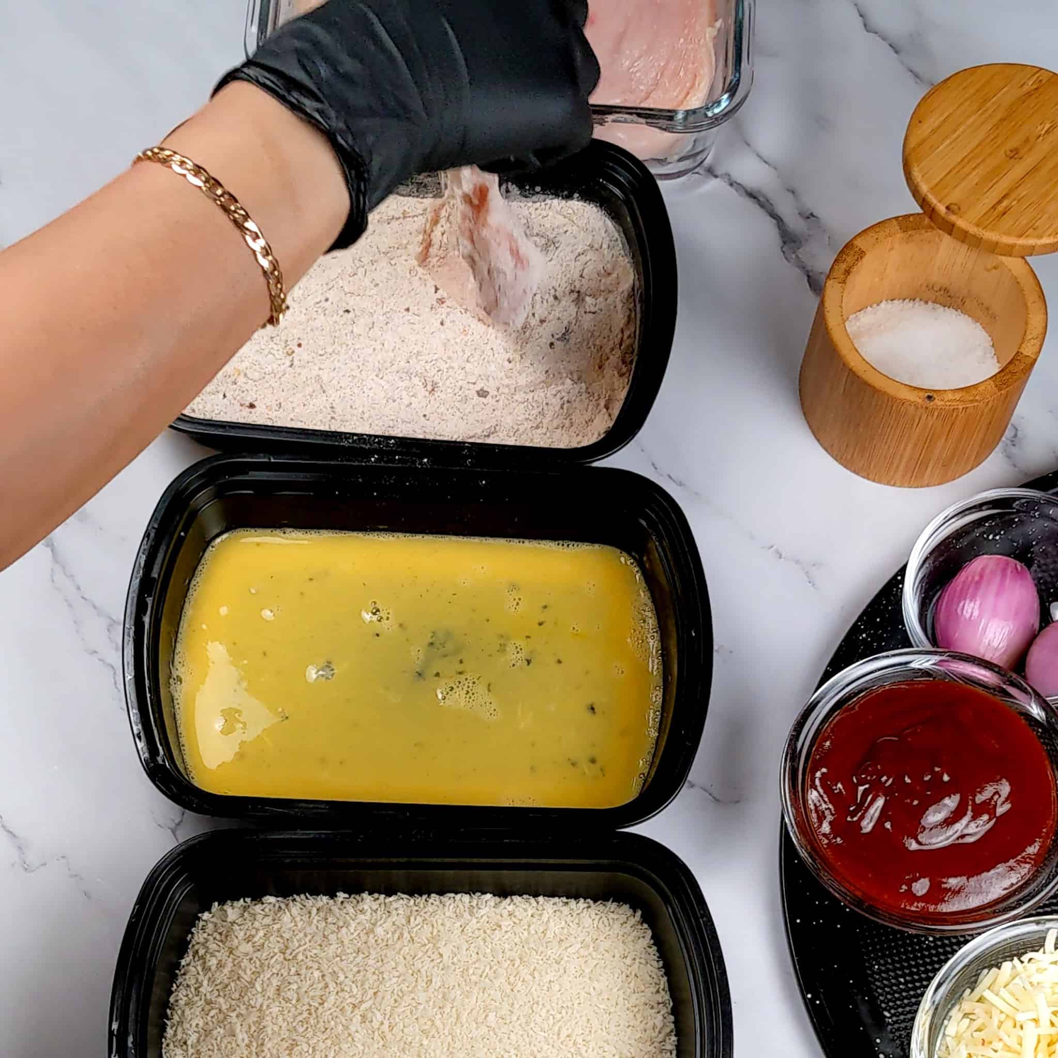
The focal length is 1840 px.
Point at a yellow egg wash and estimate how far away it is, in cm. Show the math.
Pixel: (417, 670)
Edges: (175, 662), (658, 678)
Apparent size = √((658 − 175)² + (678 − 662)²) = 483 px
Physical size ≈ 18.5 cm
Depth = focal length × physical size / apparent size = 1840 × 18.5 / 483 = 70.5 cm
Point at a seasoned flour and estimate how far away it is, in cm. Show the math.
Pixel: (445, 340)
Edges: (187, 409), (635, 311)
Apparent size = √((635 − 187)² + (409 − 311)²) = 459 px
Physical size ≈ 18.5 cm
Depth = focal length × physical size / apparent size = 1840 × 18.5 / 459 = 74.2 cm
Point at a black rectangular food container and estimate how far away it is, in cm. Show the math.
Pixel: (416, 511)
Edges: (128, 596), (708, 612)
Apparent size = √((708 − 128)² + (612 − 596)²) = 580 px
Physical size ≈ 22.0 cm
Depth = focal length × physical size / apparent size = 1840 × 22.0 / 580 = 69.8 cm
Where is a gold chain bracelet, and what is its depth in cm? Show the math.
Pixel: (232, 215)
Edges: (166, 147), (284, 310)
Apparent size = √((284 − 166)² + (310 − 147)²) = 201 px
Physical size ≈ 5.9 cm
Depth = focal length × physical size / apparent size = 1840 × 5.9 / 201 = 54.0 cm
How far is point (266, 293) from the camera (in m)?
0.548
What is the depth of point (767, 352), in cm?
76.1
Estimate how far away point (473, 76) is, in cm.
61.6
